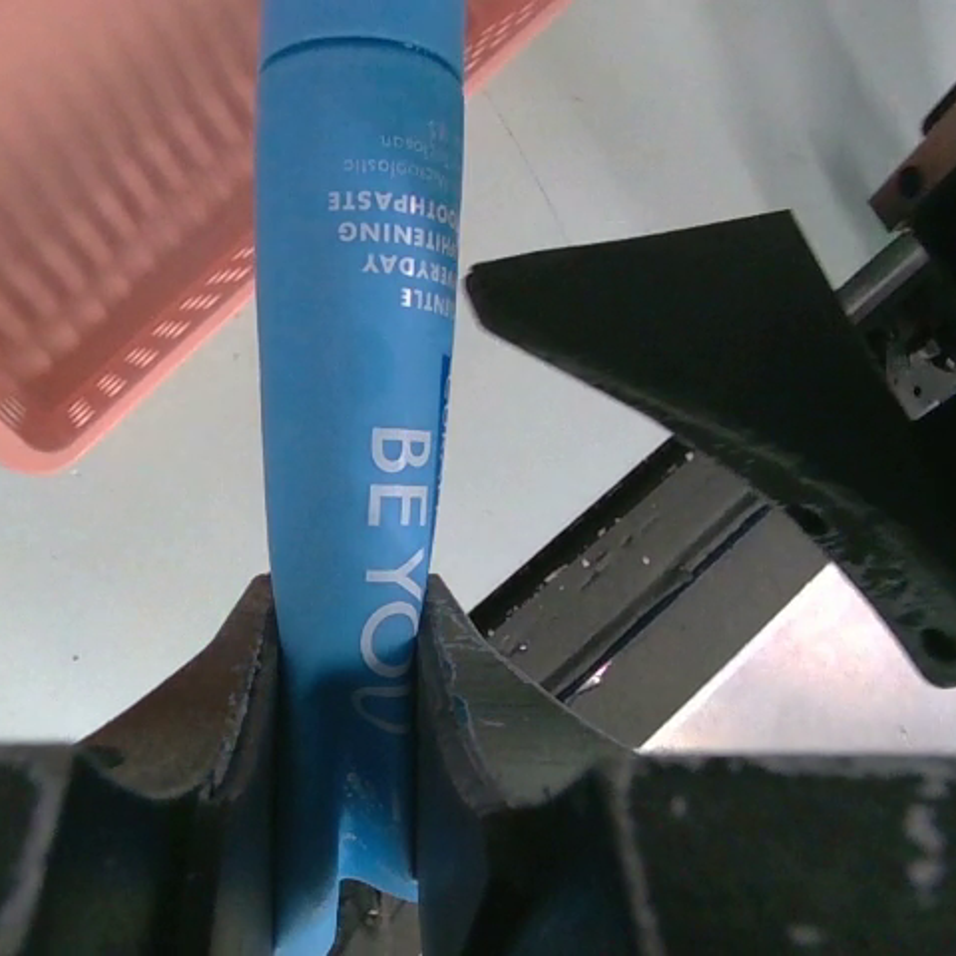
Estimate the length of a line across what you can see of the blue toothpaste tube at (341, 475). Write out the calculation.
True size ≈ 2.2 cm
Endpoints: (266, 473), (437, 478)
Apparent size = √((437 − 266)² + (478 − 473)²) = 171 px
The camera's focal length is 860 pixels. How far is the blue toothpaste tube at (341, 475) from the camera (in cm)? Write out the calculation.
Depth = focal length × true size ÷ apparent size = 860 × 2.2 ÷ 171 = 11.1 cm
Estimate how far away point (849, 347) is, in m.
0.17
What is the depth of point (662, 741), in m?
0.48
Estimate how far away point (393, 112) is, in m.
0.11
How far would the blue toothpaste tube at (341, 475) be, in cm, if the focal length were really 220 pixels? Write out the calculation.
Depth = focal length × true size ÷ apparent size = 220 × 2.2 ÷ 171 = 2.8 cm
